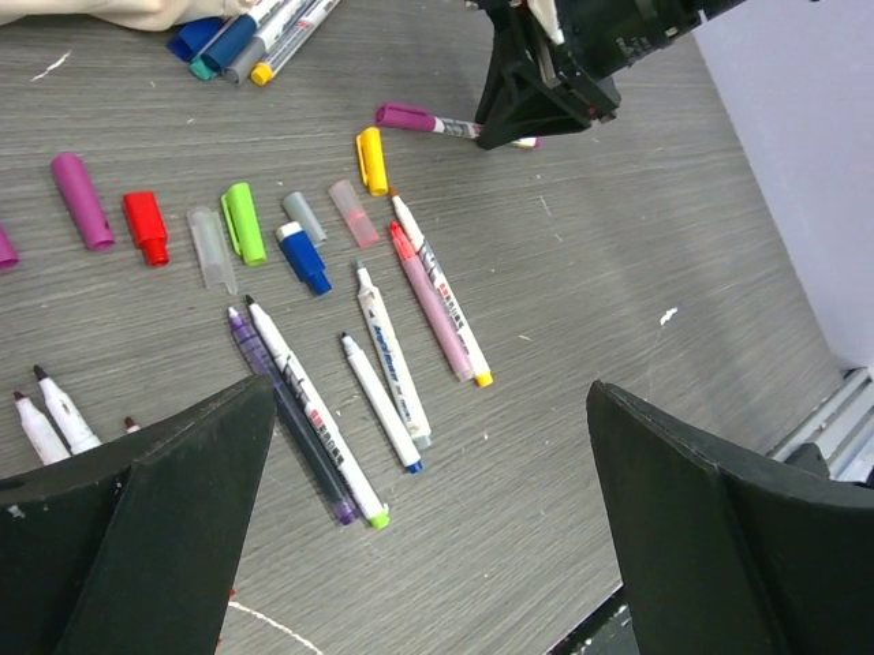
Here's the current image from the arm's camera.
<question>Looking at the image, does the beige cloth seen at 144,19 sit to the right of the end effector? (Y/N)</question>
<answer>N</answer>
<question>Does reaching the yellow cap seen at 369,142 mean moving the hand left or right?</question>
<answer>Left</answer>
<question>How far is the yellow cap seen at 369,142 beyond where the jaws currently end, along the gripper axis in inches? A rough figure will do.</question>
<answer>About 8 inches</answer>
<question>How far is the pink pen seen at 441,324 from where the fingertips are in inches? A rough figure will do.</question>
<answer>About 7 inches</answer>
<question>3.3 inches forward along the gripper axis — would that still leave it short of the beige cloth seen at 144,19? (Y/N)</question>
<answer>Y</answer>
